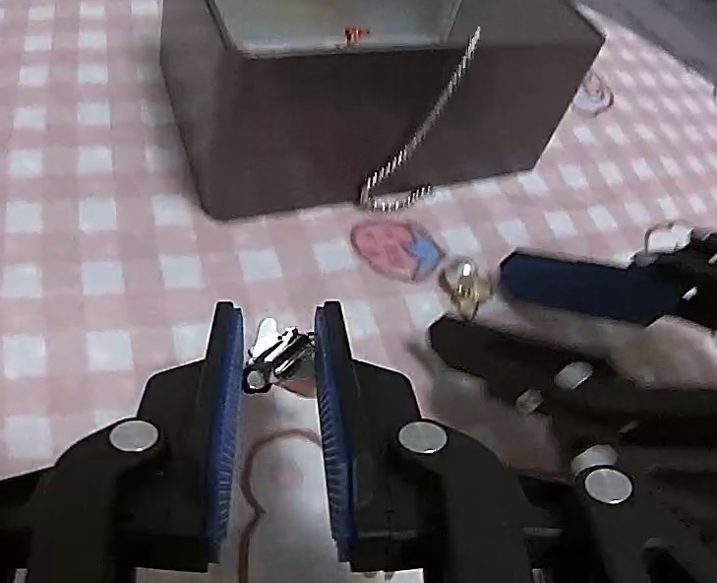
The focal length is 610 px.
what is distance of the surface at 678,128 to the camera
30.7cm.
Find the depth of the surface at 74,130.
19.3cm.
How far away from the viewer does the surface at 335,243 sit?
19.9cm.
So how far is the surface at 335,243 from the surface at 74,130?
10.1cm.
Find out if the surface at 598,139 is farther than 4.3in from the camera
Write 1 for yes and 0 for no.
1
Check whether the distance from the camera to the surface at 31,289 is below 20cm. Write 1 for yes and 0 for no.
1
